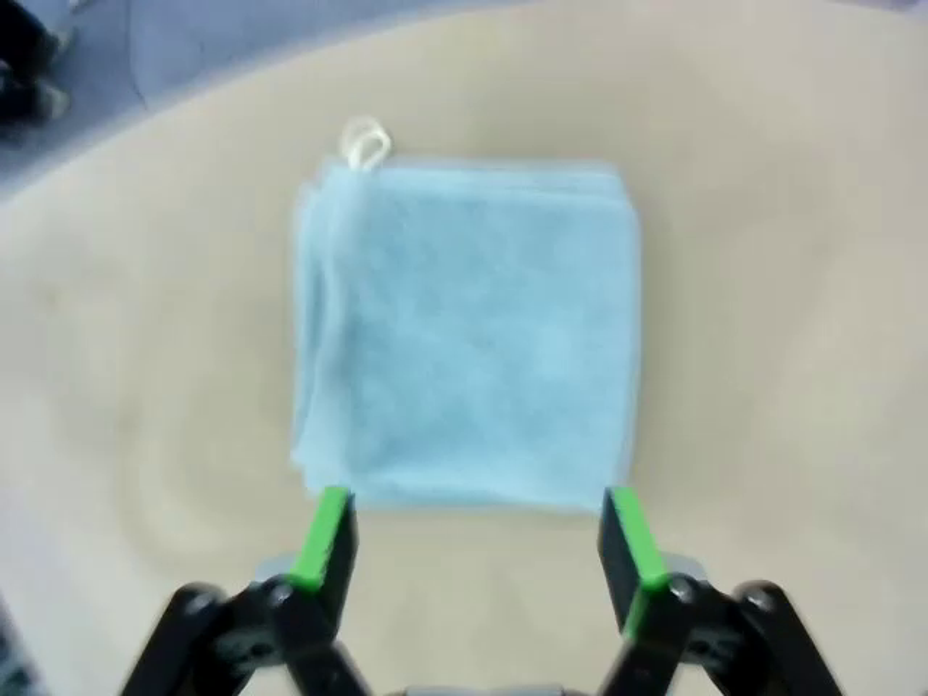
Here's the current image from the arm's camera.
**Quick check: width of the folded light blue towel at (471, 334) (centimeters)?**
18.7

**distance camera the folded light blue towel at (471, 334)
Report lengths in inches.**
10.6

